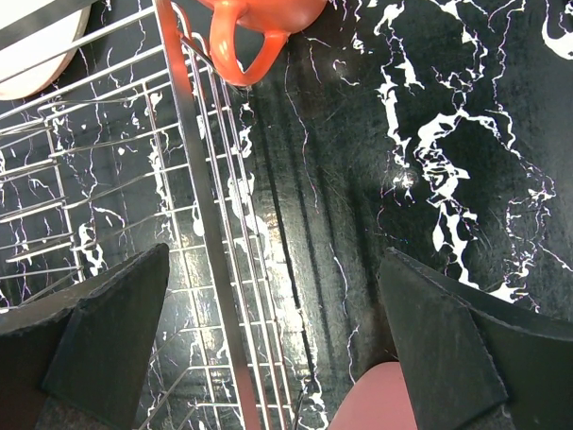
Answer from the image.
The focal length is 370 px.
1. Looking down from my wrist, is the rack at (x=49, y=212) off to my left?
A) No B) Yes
B
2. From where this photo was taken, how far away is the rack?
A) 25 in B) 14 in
B
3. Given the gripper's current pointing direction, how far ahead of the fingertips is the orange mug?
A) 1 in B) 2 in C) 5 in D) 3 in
C
